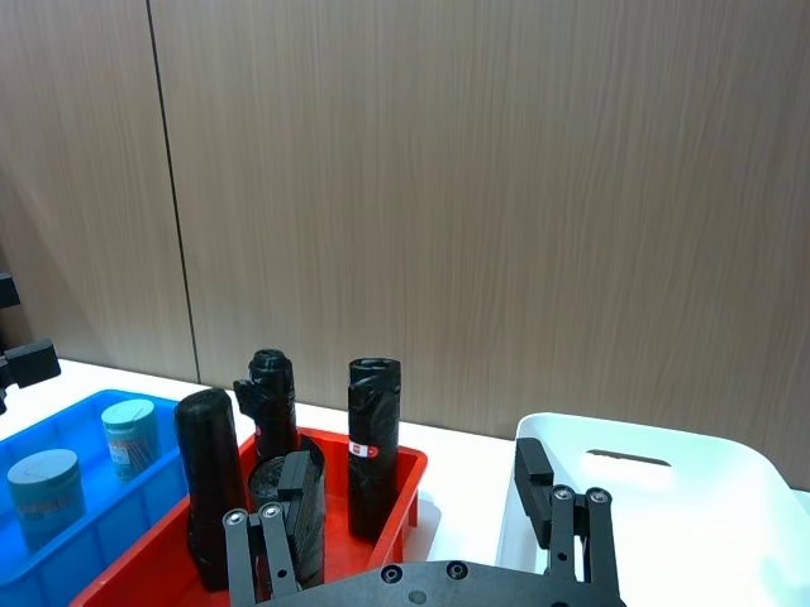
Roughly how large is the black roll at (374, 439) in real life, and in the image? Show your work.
Real size ≈ 16.6 cm
Edge pixels: (374, 358), (374, 540)
Apparent size = 540 - 358 = 182 px
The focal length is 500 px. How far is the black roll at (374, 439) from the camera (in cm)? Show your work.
Depth = focal length * real size / apparent size = 500 * 16.6 / 182 = 45.6 cm
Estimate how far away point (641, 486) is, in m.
0.44
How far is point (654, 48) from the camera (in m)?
0.45
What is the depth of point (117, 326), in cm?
76.6
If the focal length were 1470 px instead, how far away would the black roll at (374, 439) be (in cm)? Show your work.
Depth = focal length * real size / apparent size = 1470 * 16.6 / 182 = 134.1 cm
